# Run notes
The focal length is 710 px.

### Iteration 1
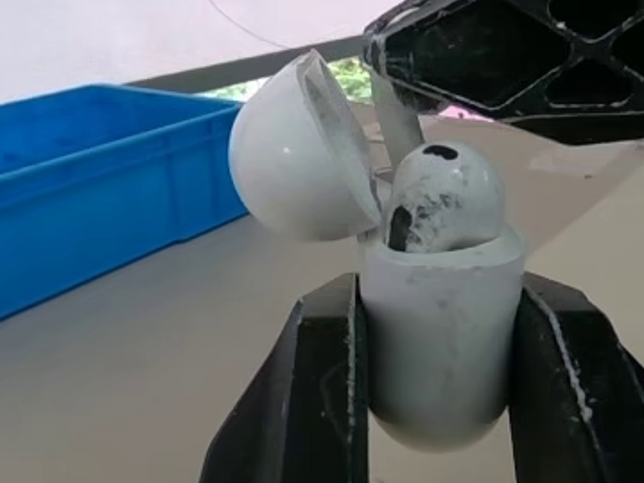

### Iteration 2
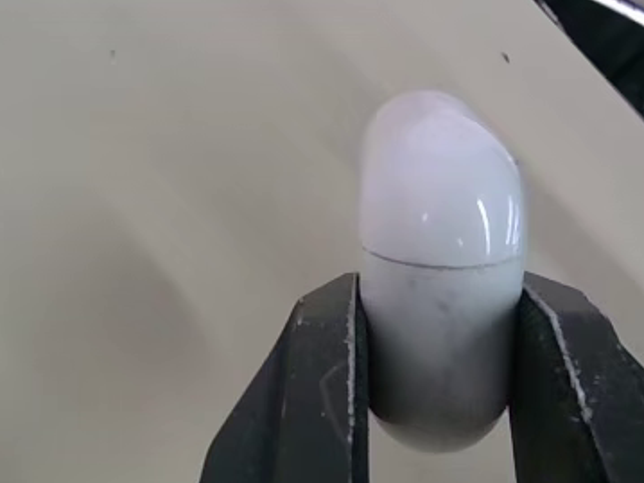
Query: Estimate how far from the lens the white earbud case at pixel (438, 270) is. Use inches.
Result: Roughly 3.1 inches
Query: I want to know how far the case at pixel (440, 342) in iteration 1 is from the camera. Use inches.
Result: Roughly 3.1 inches
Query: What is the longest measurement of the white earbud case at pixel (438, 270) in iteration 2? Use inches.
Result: Roughly 1.7 inches
